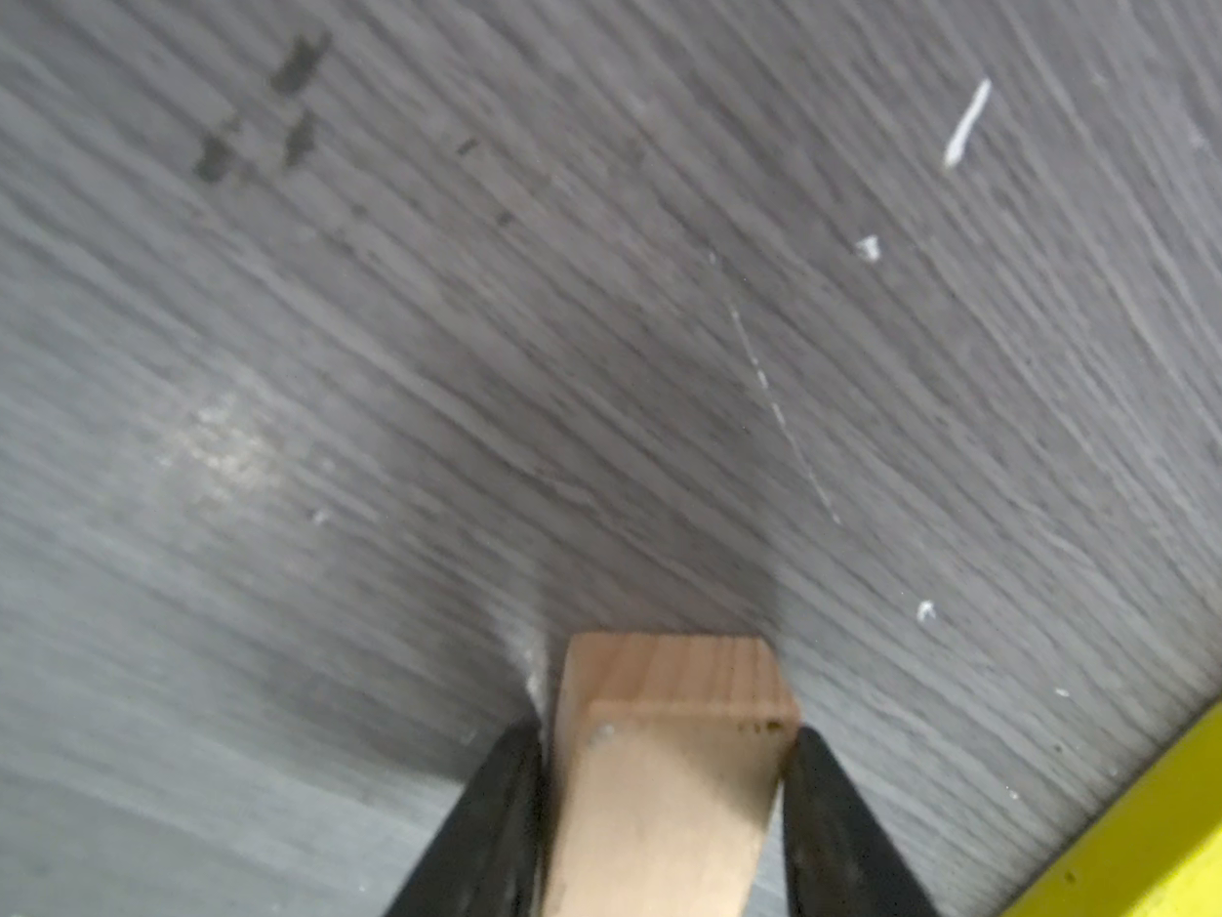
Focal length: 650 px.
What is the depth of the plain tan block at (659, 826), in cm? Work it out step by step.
Actual span ≈ 2.9 cm
Opposite edges: (547, 808), (763, 843)
Span in pixels = √((763 - 547)² + (843 - 808)²) = 219 px
Depth = focal length · actual span / span in pixels = 650 · 2.9 / 219 = 8.6 cm
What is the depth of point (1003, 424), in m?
0.10
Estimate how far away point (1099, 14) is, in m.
0.08
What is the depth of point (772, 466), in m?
0.09
